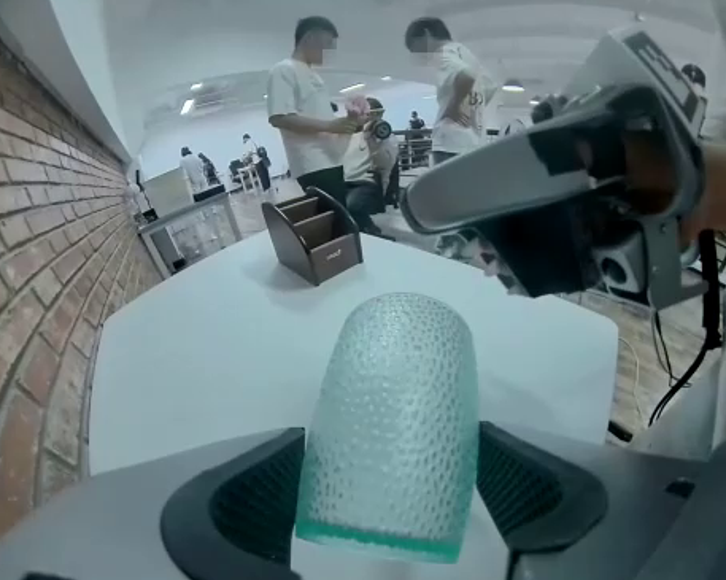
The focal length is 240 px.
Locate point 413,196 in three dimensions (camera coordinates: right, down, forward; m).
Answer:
(0.020, -0.039, 0.096)

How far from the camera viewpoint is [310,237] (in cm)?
39.5

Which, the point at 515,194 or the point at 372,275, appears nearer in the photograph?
the point at 515,194

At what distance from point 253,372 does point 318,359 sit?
0.077 m

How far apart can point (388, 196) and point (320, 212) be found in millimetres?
1791

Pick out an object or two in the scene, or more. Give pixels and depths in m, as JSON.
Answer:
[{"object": "cup", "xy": [391, 407], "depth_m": 0.070}]

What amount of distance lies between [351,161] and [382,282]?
179.2 cm

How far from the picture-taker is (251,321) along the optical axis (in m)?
0.329

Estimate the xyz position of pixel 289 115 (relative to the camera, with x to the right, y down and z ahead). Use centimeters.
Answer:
(-33.5, -77.3, 94.1)

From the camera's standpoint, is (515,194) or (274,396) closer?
(515,194)

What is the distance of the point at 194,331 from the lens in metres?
0.332

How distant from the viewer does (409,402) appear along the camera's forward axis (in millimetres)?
71

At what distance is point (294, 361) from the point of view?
0.259 metres

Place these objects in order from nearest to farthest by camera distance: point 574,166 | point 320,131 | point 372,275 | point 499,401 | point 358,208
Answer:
1. point 574,166
2. point 499,401
3. point 372,275
4. point 320,131
5. point 358,208

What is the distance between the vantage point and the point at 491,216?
0.085m

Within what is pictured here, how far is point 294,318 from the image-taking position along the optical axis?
32.0 centimetres

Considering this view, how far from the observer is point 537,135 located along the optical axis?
0.067 m
